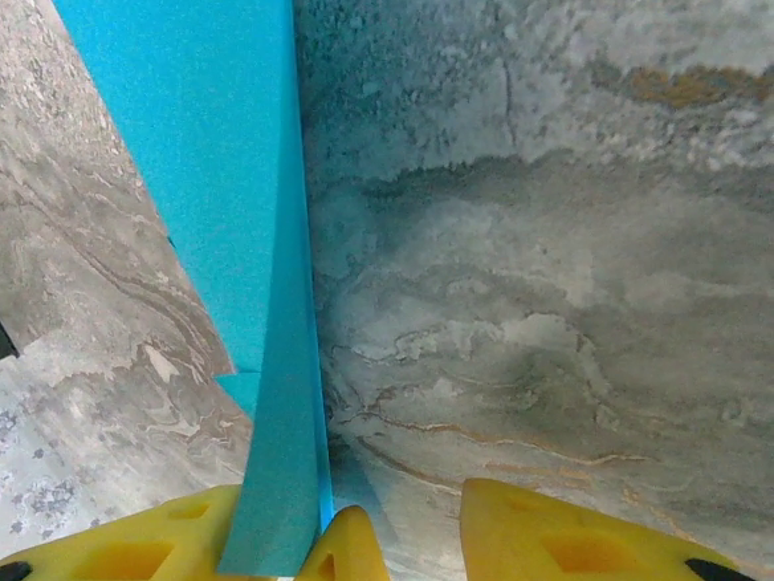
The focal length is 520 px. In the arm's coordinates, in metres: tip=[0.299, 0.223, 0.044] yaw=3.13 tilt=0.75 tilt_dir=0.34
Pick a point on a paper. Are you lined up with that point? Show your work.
Paper: pixel (192, 70)
Going straight down, the gripper lands at: (443, 412)
Offset right in the picture ~ -0.057 m
Offset up in the picture ~ 0.061 m
Picture right, in the arm's axes = (cos(yaw), sin(yaw)) = (cos(3.13), sin(3.13)) = (-1.000, 0.012)
Picture up, in the arm's axes = (-sin(yaw), cos(yaw)) = (-0.012, -1.000)
Move = offset right * picture right + offset up * picture up = -0.057 * (-1.000, 0.012) + 0.061 * (-0.012, -1.000) = (0.056, -0.062) m
Goal = tip + move = (0.299, 0.223) + (0.056, -0.062) = (0.355, 0.161) m
Length of the move = sqrt(0.056**2 + (-0.062)**2) = 0.084 m
Lined up (within 0.02 m)? 0.084 >= 0.02, so no
